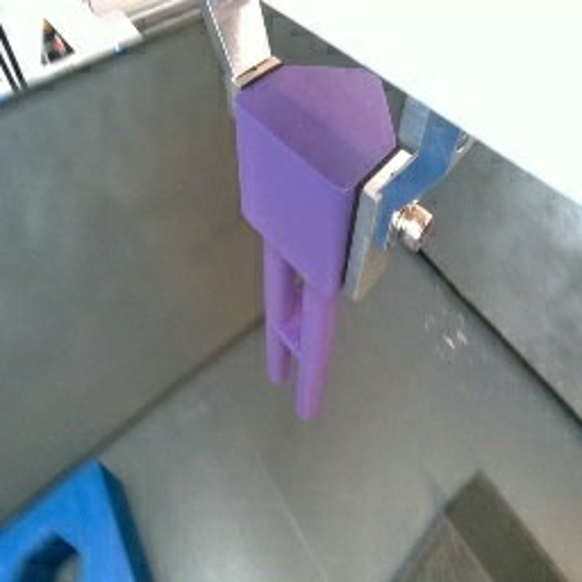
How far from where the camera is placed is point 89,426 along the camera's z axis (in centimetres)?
30.3

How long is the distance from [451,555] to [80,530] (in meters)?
0.275

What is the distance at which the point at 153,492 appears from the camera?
30.0cm

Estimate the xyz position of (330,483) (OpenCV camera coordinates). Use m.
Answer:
(0.040, 0.122, 0.305)

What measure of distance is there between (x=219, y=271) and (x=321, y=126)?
8.87 inches

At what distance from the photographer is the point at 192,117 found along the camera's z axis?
31.8cm

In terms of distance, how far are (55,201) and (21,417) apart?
0.131 metres

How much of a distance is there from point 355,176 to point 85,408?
0.283 metres

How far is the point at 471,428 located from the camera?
1.075 ft

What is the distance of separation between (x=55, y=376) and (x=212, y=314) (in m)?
0.135

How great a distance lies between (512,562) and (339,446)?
5.53 inches

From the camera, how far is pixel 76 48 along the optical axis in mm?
398

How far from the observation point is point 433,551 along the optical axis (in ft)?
0.911

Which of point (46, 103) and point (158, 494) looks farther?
point (158, 494)

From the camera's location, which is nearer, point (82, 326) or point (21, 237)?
point (21, 237)

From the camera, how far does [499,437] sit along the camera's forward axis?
0.324m

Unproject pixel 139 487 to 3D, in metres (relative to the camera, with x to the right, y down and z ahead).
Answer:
(-0.123, 0.124, 0.301)

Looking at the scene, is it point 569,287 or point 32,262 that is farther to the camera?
point 569,287

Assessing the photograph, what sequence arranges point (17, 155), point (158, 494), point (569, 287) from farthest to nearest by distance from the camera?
point (569, 287) > point (158, 494) > point (17, 155)

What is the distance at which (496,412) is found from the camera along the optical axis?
33.5 centimetres

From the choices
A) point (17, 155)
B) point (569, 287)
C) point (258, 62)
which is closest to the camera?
point (258, 62)

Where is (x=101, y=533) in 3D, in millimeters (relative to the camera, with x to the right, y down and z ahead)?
(-125, 123, 241)

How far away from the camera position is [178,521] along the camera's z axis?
290 millimetres
